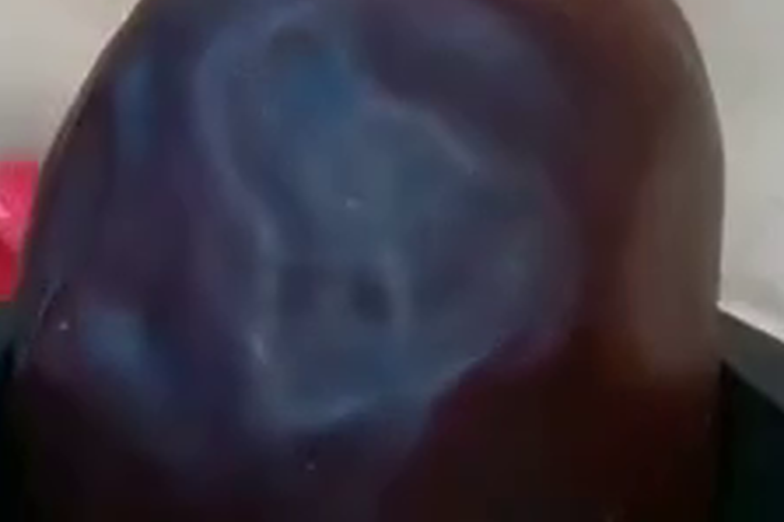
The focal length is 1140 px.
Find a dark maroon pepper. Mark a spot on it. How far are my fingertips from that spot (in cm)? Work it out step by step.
Where the fingertips would meet: at (374, 371), depth ≈ 10.9 cm
Dark maroon pepper: at (369, 373), depth ≈ 7.4 cm
Forward = object depth - fingertip depth = 7.4 - 10.9 = -3.5 cm
Right of the fingertips ≈ -0.4 cm
Down from the fingertips ≈ -0.6 cm
Distance = √(forward² + right² + down²) = √((-3.5)² + (-0.4)² + (-0.6)²) = 3.6 cm
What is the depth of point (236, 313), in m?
0.077
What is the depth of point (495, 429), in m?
0.075
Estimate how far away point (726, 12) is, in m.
0.138
